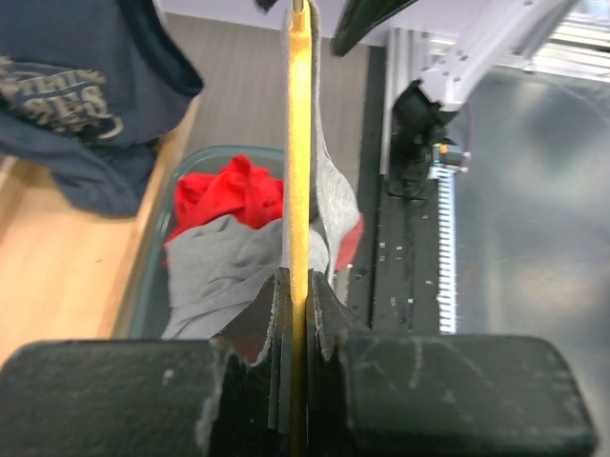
[INFO] the point at (x=369, y=286) observed depth: 59.1 cm
[INFO] the point at (x=134, y=319) observed depth: 46.9 cm
[INFO] the point at (x=546, y=71) observed depth: 78.2 cm
[INFO] the point at (x=39, y=221) observed depth: 57.5 cm
[INFO] the point at (x=552, y=146) observed depth: 71.0 cm
